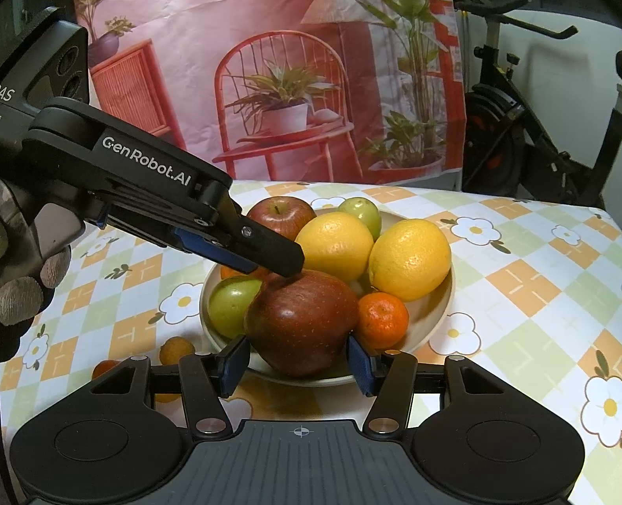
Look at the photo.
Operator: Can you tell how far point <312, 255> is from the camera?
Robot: about 20.5 cm
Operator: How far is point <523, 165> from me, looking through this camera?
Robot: about 89.1 cm
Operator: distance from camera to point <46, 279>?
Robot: about 9.8 cm
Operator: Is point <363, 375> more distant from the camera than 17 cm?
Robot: no
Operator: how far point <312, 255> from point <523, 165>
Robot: about 113.7 cm
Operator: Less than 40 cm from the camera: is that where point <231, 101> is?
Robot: no
